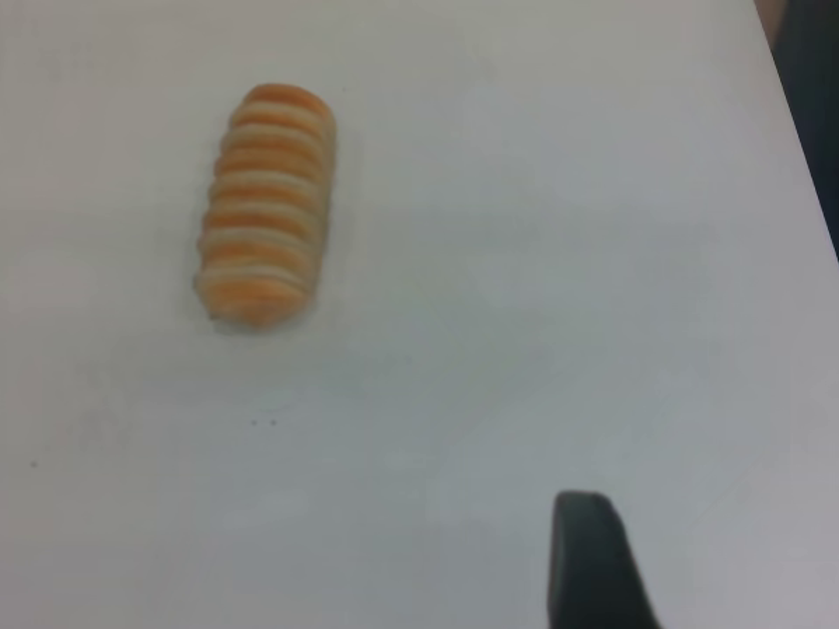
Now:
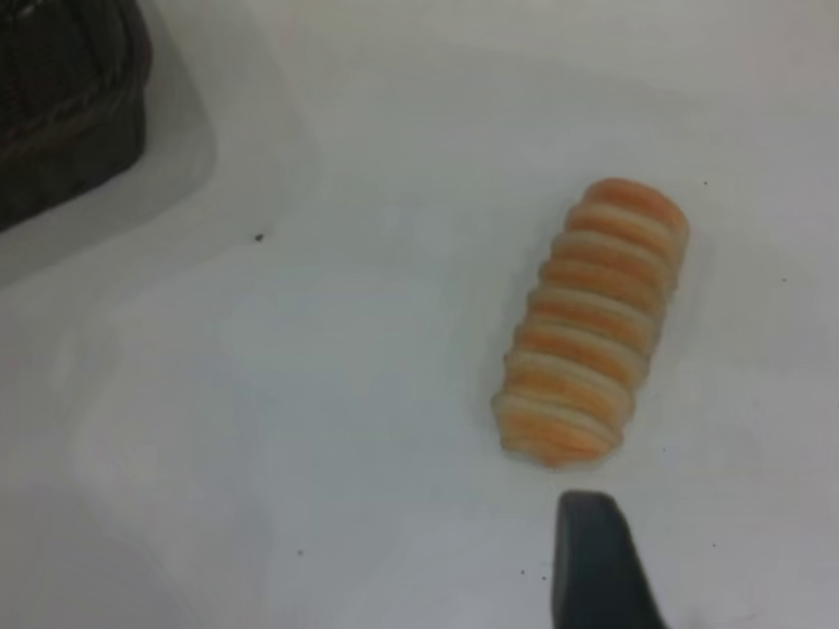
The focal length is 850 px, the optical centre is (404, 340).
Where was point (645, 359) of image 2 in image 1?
[318, 219]
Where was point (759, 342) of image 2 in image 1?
[412, 204]
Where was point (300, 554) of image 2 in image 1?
[34, 462]
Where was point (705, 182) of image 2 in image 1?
[347, 92]
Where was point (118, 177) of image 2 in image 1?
out of view
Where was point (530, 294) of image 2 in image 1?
[209, 189]
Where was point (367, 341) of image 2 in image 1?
[70, 264]
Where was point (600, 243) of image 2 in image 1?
[262, 131]
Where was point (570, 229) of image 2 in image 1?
[235, 126]
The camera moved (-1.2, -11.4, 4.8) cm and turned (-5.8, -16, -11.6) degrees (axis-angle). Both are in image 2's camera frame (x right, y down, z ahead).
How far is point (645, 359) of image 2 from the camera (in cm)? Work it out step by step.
In image 1: (318, 219)
Lens distortion: small
Without the rotation = (318, 219) rotated by (5.8, 16, 11.6) degrees = (593, 136)
Disparity in y = 136 - 359 = -223 px
Pixels from centre = 136 - 340 = -204 px
Depth = (focal length × move down - pixels from centre × move ahead) / disparity = (850 × (-11.4) - (-204) × 4.8) / (-223) = (-9690 - (-979.2)) / (-223) = -8710.8 / (-223) = 39.1 cm
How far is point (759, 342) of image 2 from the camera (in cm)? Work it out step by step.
In image 1: (412, 204)
Lens distortion: small
Without the rotation = (412, 204) rotated by (5.8, 16, 11.6) degrees = (697, 135)
Disparity in y = 135 - 342 = -207 px
Pixels from centre = 135 - 340 = -205 px
Depth = (focal length × move down - pixels from centre × move ahead) / disparity = (850 × (-11.4) - (-205) × 4.8) / (-207) = (-9690 - (-984)) / (-207) = -8706 / (-207) = 42.1 cm
